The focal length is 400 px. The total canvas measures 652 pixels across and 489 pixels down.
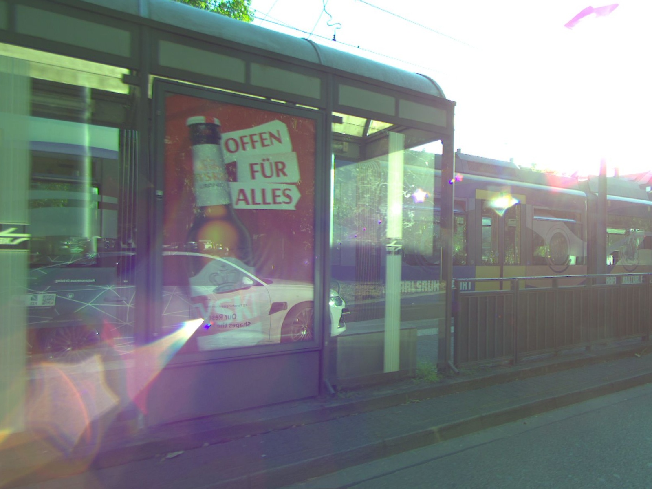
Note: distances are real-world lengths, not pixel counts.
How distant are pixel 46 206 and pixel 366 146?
362 centimetres

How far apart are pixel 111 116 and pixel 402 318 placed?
498 cm

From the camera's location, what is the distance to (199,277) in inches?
111

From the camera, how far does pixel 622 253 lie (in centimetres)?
1053

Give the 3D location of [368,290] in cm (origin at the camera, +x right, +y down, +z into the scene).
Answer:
(71, 74, 666)

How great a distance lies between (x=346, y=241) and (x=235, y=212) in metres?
3.73

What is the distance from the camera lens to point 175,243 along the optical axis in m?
2.73

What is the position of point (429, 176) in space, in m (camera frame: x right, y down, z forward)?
(1.88, -1.19, 7.29)

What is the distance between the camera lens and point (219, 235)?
2.88 meters

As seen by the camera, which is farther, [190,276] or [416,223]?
[416,223]

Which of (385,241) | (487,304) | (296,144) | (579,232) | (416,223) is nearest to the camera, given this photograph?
(296,144)

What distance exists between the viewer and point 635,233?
35.5ft

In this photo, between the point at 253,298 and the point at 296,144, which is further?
the point at 296,144

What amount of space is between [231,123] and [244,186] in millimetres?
447

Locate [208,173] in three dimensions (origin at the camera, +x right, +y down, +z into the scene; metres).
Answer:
(-0.83, -0.48, 2.84)

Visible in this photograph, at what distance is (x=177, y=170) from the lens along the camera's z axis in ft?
9.04

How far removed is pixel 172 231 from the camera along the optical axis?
272cm

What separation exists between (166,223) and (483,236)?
21.9 feet

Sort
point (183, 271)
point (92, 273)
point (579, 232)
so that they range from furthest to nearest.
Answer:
point (579, 232) → point (92, 273) → point (183, 271)

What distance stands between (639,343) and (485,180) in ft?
12.3

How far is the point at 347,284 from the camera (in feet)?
21.3

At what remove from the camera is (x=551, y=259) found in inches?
358

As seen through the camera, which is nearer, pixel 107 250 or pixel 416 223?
pixel 107 250
